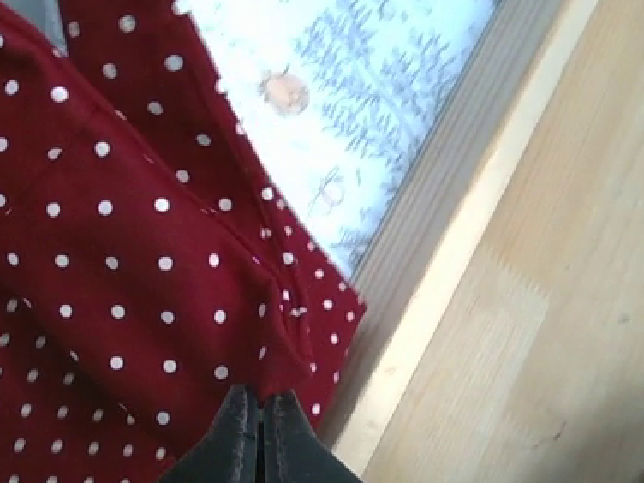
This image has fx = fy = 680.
Which has the larger distance to the camera, point <408, 252> or point <124, 36>?
Point <408, 252> is further.
Tell me the distance from the viewpoint to point <131, 21>. Roughly is fine.
Point <131, 21> sits about 22 cm away.
Camera distance of point <35, 107>? Roughly is fine.
Approximately 19 cm.
the depth at point <29, 384>? Roughly is fine.
Somewhere near 21 cm.
Estimate, in the real 3D scene, the distance from point <131, 21> to point <35, 107>. Roughly is fine.
Roughly 5 cm.
